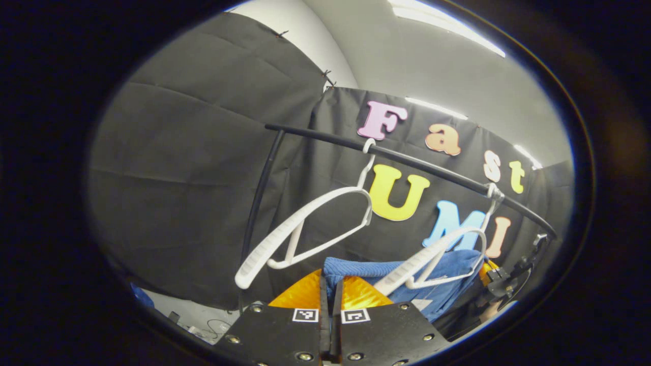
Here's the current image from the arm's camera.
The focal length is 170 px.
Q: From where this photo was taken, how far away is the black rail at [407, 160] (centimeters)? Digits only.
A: 22.3
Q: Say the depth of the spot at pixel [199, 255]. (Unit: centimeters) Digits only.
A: 56.4
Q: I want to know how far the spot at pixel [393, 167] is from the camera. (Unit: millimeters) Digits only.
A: 873
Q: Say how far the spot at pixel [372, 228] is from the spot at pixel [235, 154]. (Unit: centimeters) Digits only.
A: 81.6
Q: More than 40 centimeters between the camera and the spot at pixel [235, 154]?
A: yes
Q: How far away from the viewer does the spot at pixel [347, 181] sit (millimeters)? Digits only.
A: 925
